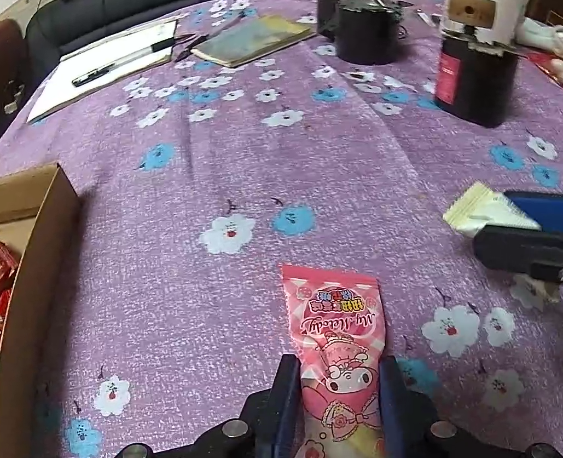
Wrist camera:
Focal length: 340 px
How far into the scene is the pink cartoon-printed snack packet at column 341, row 369, counting from the camera?
Answer:
Approximately 106 mm.
What is the distance between the camera and the point at column 147, row 52?
Answer:
About 341 mm.
Less than 270 mm between the lens and the point at column 145, row 295? Yes or no?
Answer:
yes
For the point at column 382, row 256 and the point at column 413, row 410, whose distance to the camera is larger?
Answer:
The point at column 382, row 256 is further away.
What distance separates the point at column 512, row 169 from the camera?
Answer:
Depth: 177 mm.
